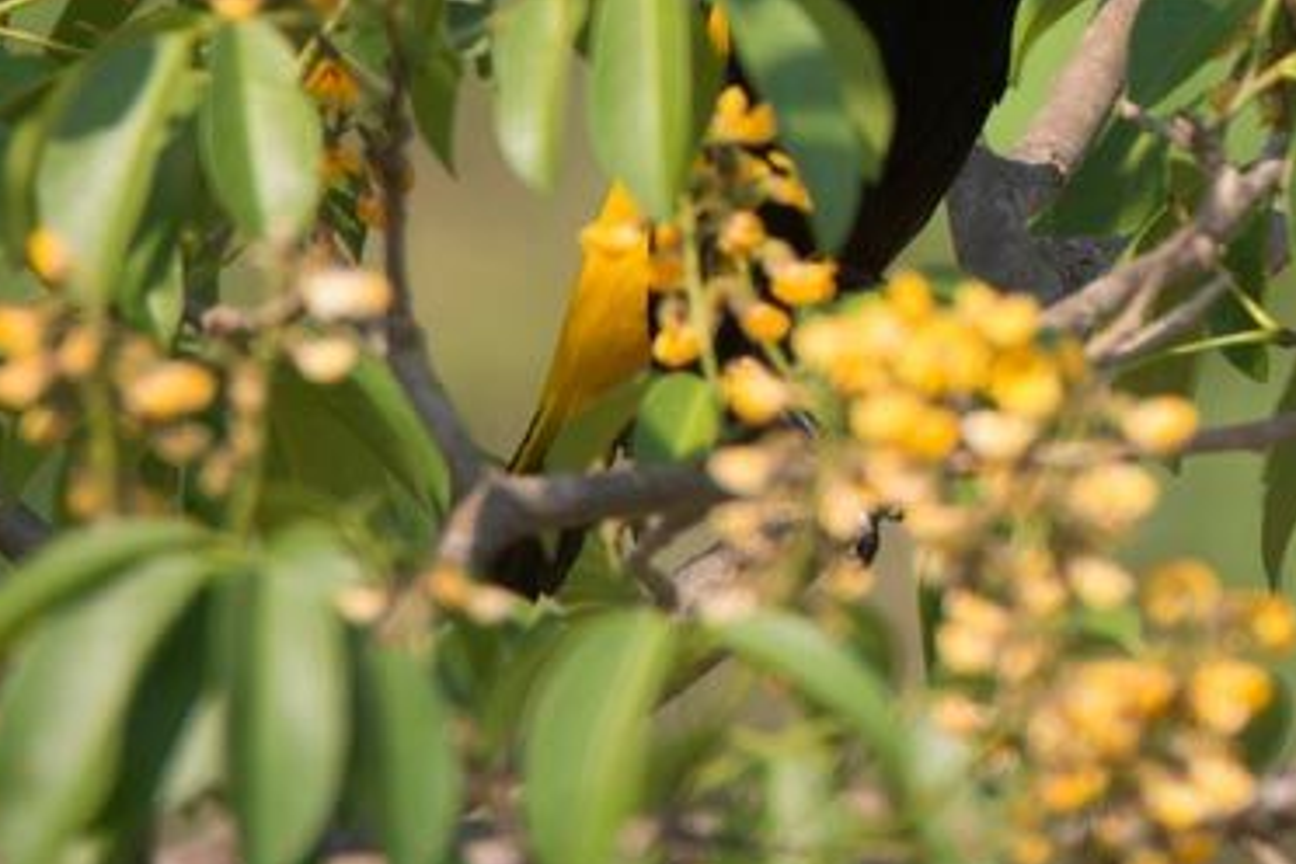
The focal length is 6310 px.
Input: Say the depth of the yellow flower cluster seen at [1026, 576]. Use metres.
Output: 1.44m
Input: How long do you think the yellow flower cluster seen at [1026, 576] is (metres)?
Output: 0.15m
